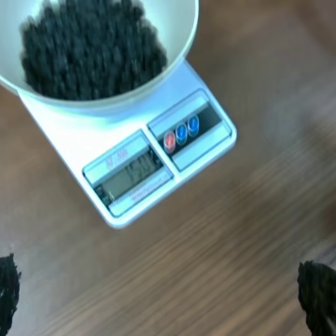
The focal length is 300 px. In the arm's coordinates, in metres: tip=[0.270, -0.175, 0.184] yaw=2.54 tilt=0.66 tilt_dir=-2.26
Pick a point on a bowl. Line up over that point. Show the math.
Bowl: at (185, 46)
Going straight down, the gripper lands at: (151, 246)
Gap right in the image ≈ 0.019 m
Gap up in the image ≈ 0.140 m
Image right, in the arm's axes = (cos(yaw), sin(yaw)) = (cos(2.54), sin(2.54)) = (-0.824, 0.566)
Image up, in the arm's axes = (-sin(yaw), cos(yaw)) = (-0.566, -0.824)
Move = gap right × image right + gap up × image up = 0.019 × (-0.824, 0.566) + 0.140 × (-0.566, -0.824) = (-0.095, -0.105) m
Target = tip + move = (0.270, -0.175) + (-0.095, -0.105) = (0.175, -0.280) m
Length of the move = √((-0.095)² + (-0.105)²) = 0.142 m
Lined up already (within 0.02 m)? 0.142 ≥ 0.02, so no
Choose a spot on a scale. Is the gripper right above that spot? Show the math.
Scale: at (156, 159)
Going straight down, the gripper lands at: (151, 246)
Gap right in the image ≈ 0.003 m
Gap up in the image ≈ 0.080 m
Image right, in the arm's axes = (cos(yaw), sin(yaw)) = (cos(2.54), sin(2.54)) = (-0.824, 0.566)
Image up, in the arm's axes = (-sin(yaw), cos(yaw)) = (-0.566, -0.824)
Move = gap right × image right + gap up × image up = 0.003 × (-0.824, 0.566) + 0.080 × (-0.566, -0.824) = (-0.048, -0.064) m
Target = tip + move = (0.270, -0.175) + (-0.048, -0.064) = (0.222, -0.239) m
Length of the move = √((-0.048)² + (-0.064)²) = 0.080 m
Lined up (within 0.02 m)? 0.080 ≥ 0.02, so no
